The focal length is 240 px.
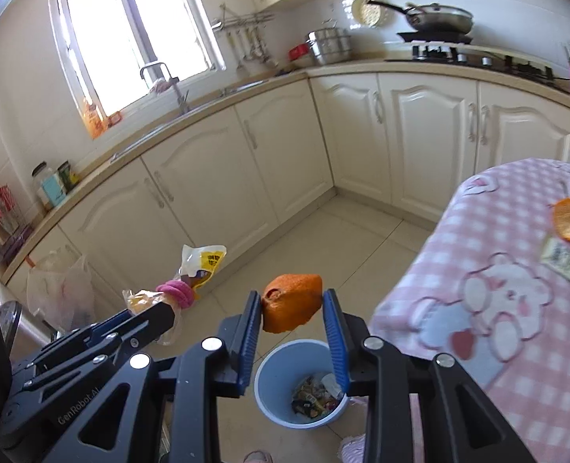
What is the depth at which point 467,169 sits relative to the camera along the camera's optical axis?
0.70 m

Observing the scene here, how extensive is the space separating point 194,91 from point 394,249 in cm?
144.5

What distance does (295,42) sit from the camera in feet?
4.73

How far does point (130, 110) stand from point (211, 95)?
1.700ft

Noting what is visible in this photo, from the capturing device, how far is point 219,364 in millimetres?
72

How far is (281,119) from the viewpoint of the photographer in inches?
41.75

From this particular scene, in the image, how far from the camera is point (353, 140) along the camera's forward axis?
110.5 centimetres

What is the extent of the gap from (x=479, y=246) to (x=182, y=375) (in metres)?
0.21

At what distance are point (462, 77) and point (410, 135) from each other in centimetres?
35.2

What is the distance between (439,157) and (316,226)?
0.75m

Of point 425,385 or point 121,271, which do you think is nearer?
point 425,385

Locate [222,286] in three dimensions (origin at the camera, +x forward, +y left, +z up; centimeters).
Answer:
(119.6, 32.0, -28.0)

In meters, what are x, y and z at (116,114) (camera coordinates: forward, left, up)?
(1.044, 0.980, 0.682)

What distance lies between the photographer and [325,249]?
1.19 m

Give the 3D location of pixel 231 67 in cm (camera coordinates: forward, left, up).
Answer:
(131.7, 35.7, 108.1)

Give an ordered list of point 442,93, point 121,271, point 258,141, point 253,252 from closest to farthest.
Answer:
point 442,93
point 121,271
point 258,141
point 253,252

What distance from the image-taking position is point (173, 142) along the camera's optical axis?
2.664ft

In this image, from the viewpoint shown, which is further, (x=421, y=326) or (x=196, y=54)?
(x=196, y=54)

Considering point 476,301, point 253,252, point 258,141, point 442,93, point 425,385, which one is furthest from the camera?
point 253,252

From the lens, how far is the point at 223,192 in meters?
1.03

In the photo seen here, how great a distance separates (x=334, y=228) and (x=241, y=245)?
497 mm

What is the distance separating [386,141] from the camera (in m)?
0.95

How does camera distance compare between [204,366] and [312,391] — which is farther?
[312,391]
